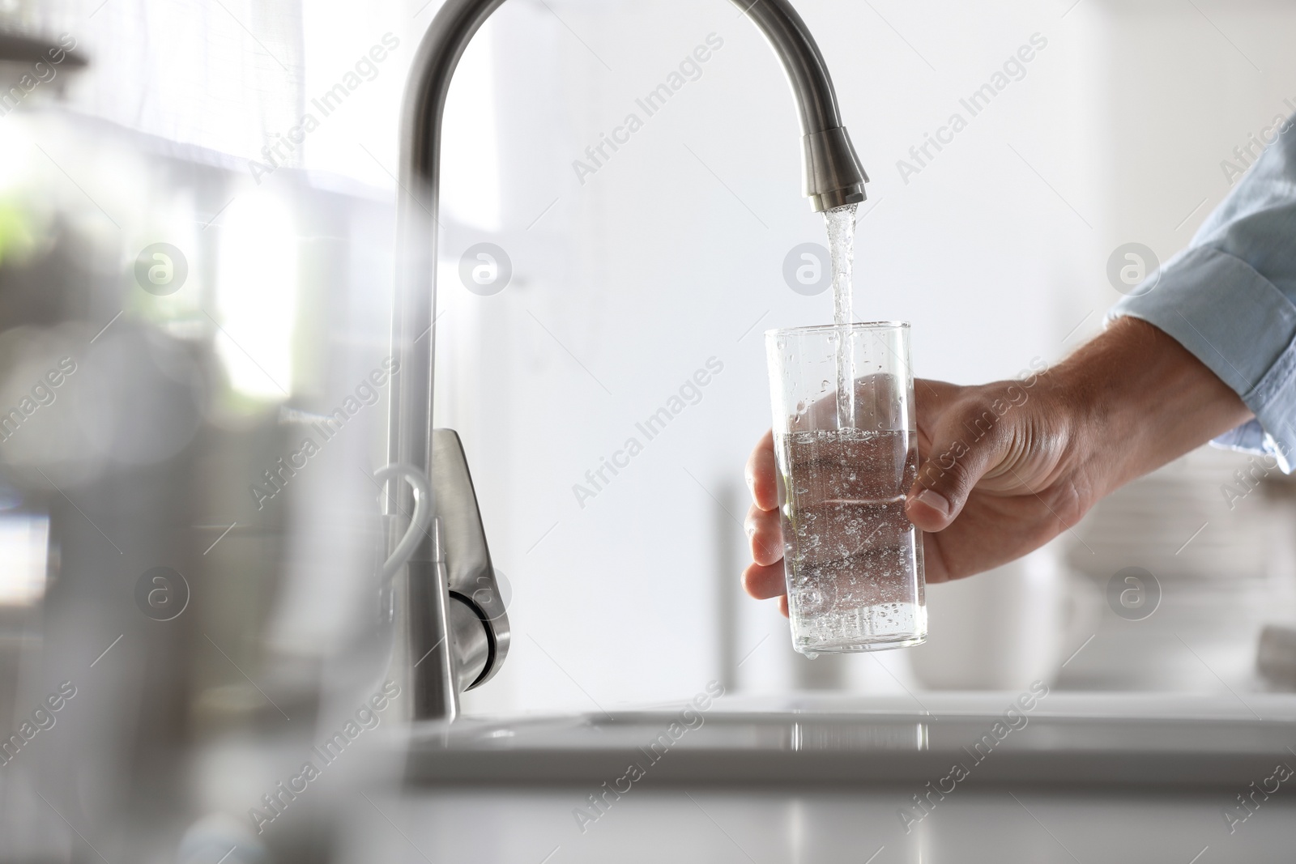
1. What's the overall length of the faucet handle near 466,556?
10.8 cm
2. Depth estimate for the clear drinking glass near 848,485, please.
57.5 cm
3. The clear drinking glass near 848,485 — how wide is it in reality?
5.5 cm
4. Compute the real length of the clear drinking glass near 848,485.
13.6 cm
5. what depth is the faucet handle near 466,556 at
58.8 cm
